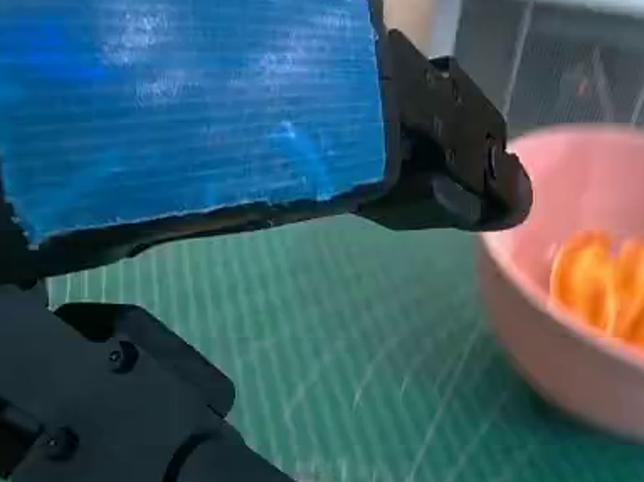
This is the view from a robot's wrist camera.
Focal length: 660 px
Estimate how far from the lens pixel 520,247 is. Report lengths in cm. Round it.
roughly 37 cm
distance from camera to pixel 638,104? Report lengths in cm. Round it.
roughly 127 cm
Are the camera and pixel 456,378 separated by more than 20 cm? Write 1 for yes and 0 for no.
1
